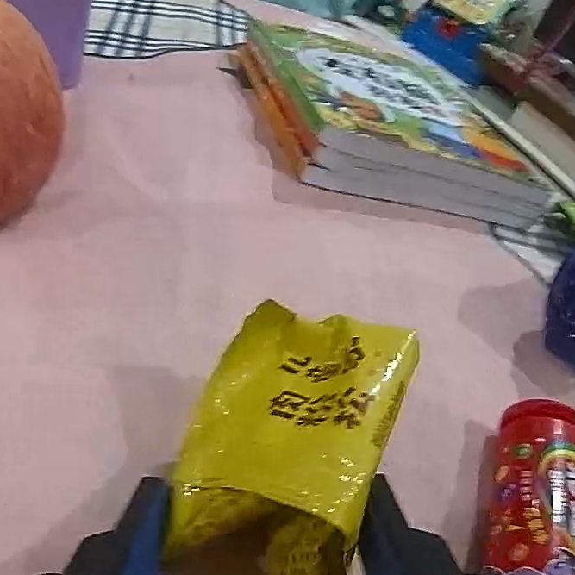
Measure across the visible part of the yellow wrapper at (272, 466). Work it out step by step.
Physical span ≈ 3.8 cm
Edge pixels: (185, 438), (366, 496)
Span in the image = sqrt((366 - 185)^2 + (496 - 438)^2) = 190 px
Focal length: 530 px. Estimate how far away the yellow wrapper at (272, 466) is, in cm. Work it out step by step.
Depth = focal length * physical span / span in the image = 530 * 3.8 / 190 = 10.6 cm
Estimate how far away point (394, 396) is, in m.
0.104
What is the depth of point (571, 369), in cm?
21.4
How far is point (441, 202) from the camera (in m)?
0.258
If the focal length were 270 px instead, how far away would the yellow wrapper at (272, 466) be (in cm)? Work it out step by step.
Depth = focal length * physical span / span in the image = 270 * 3.8 / 190 = 5.4 cm
